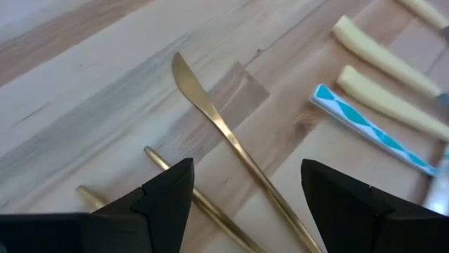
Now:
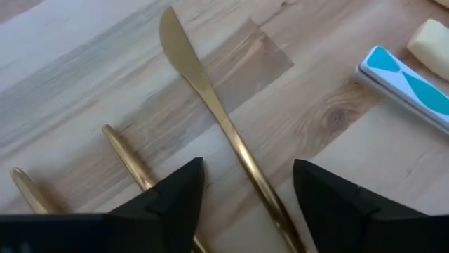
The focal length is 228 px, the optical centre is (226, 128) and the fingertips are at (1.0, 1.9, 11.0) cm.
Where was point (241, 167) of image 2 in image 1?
[244, 166]
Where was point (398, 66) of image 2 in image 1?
[333, 96]
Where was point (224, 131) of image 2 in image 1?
[230, 143]
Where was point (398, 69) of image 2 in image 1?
[333, 98]
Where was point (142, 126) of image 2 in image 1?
[171, 144]
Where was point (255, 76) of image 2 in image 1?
[245, 103]
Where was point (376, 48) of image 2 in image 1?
[320, 86]
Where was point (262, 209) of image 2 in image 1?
[261, 193]
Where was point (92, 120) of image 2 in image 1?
[132, 142]
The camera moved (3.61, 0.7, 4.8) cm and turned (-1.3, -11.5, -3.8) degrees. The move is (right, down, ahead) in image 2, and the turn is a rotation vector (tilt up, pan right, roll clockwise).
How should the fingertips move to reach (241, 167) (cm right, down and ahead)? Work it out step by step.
In image 1: (244, 166)
Lens distortion: small
With the camera's turn undone = (244, 166) rotated by (1.3, 11.5, 3.8) degrees = (289, 165)
Disparity in x = 289 - 241 = 48 px
Pixels from centre = 289 - 226 = 63 px
Depth = (focal length × move right - pixels from centre × move ahead) / disparity = (228 × 3.61 - 63 × 4.8) / 48 = (823.08 - 302.4) / 48 = 520.68 / 48 = 10.8 cm
Right of the camera = (x - centre x) × depth / focal length = (241 - 226) × 10.8 / 228 = 0.7 cm
Down from the camera = (y - centre y) × depth / focal length = (167 - 128) × 10.8 / 228 = 1.8 cm
Offset = (right, down, depth) - fingertips = (0.7, 1.8, 10.8) - (1.0, 1.9, 11.0) = (-0.3, -0.1, -0.2) cm
Would the fingertips close on that exact spot? yes
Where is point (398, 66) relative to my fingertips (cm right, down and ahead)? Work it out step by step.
In image 1: (333, 96)
Lens distortion: small
With the camera's turn undone = (333, 96) rotated by (1.3, 11.5, 3.8) degrees = (399, 96)
Disparity in y = 96 - 66 = 30 px
Pixels from centre = 96 - 128 = -32 px
Depth = (focal length × move down - pixels from centre × move ahead) / disparity = (228 × 0.7 - (-32) × 4.8) / 30 = (159.6 - (-153.6)) / 30 = 313.2 / 30 = 10.4 cm
Right of the camera = (x - centre x) × depth / focal length = (398 - 226) × 10.4 / 228 = 7.8 cm
Down from the camera = (y - centre y) × depth / focal length = (66 - 128) × 10.4 / 228 = -2.8 cm
Offset = (right, down, depth) - fingertips = (7.8, -2.8, 10.4) - (1.0, 1.9, 11.0) = (6.8, -4.7, -0.6) cm
Would the fingertips close on that exact spot? no
